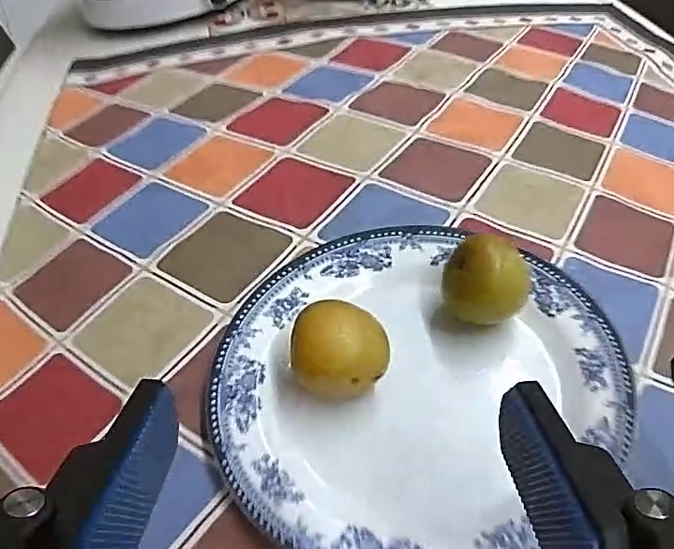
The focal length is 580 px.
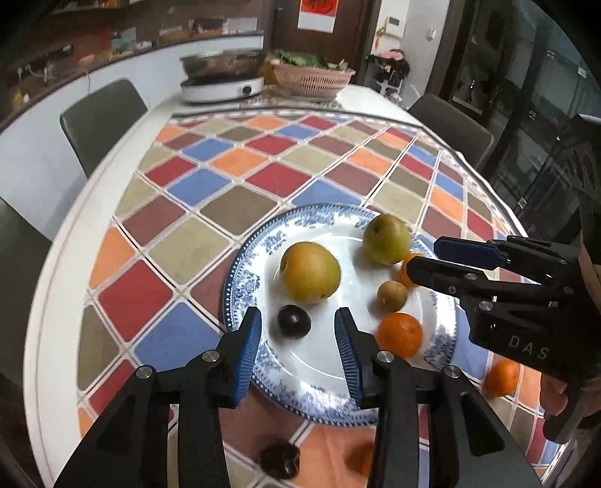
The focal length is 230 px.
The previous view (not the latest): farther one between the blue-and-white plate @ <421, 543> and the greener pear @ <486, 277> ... the greener pear
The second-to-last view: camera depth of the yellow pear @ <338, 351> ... 26 cm
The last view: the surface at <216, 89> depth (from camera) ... 44 cm
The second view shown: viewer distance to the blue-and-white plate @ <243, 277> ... 19 cm
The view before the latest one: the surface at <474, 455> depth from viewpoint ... 26 cm
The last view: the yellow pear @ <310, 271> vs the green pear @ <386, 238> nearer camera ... the yellow pear
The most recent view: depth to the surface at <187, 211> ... 24 cm
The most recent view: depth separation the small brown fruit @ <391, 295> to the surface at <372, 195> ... 12 cm
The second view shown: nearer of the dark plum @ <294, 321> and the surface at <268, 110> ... the dark plum @ <294, 321>
